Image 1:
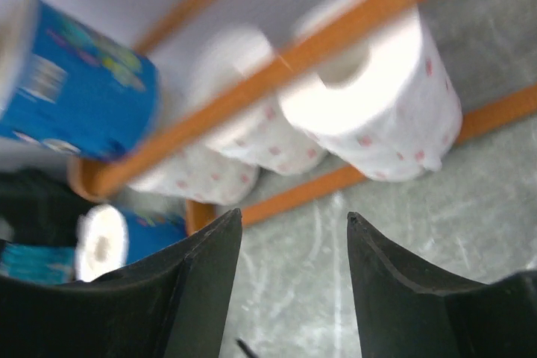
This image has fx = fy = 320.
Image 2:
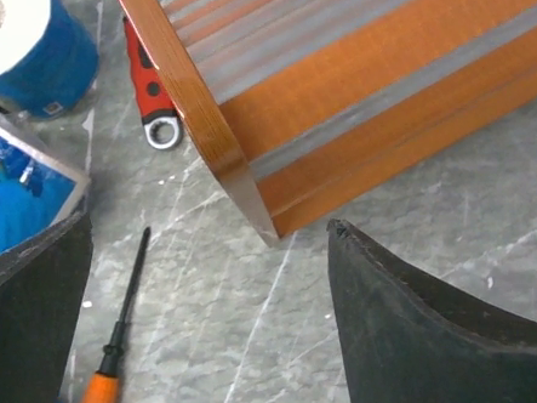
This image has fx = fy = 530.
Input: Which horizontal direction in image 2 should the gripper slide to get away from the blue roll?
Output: right
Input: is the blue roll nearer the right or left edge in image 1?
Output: left
